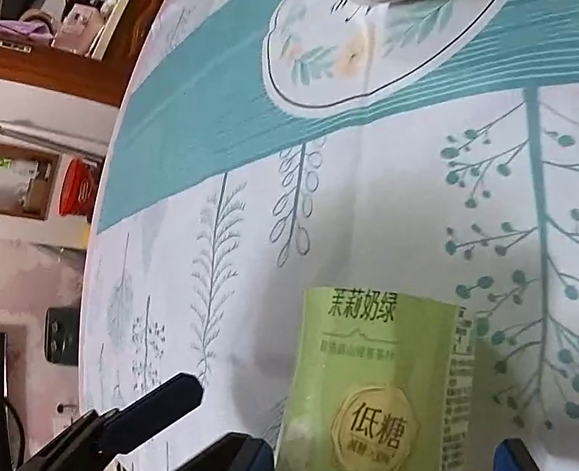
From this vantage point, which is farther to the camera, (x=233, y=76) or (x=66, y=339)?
(x=66, y=339)

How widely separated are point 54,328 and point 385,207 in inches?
62.49

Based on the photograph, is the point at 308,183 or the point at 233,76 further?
the point at 233,76

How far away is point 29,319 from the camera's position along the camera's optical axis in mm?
1513

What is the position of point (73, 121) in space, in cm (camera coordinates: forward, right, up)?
(151.5, -87.9, 49.5)

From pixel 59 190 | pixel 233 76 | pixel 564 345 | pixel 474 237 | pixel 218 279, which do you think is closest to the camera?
pixel 564 345

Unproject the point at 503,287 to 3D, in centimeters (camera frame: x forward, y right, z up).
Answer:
(13.1, 7.3, -1.6)

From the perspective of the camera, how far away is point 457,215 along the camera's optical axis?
0.153m

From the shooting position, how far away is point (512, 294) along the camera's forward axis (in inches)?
5.04

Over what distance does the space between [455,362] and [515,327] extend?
0.128 ft

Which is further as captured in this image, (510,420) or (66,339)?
(66,339)

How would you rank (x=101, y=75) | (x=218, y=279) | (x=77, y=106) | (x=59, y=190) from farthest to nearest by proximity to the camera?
(x=59, y=190), (x=77, y=106), (x=101, y=75), (x=218, y=279)

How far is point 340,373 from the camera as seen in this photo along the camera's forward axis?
0.101m

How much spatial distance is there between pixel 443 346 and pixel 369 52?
174 mm

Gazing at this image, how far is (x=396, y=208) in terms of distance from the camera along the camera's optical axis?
0.176 m

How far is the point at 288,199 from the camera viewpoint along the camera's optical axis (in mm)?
236

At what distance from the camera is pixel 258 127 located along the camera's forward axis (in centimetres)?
28.0

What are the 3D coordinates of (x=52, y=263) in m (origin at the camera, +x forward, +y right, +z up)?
(1.612, -1.018, -0.056)

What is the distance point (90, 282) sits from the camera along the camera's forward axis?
0.569m

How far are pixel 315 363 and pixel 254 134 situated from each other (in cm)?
20.4

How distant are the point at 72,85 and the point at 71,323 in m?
0.849

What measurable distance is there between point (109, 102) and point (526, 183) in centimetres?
147.1

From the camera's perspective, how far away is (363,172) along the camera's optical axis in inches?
7.70
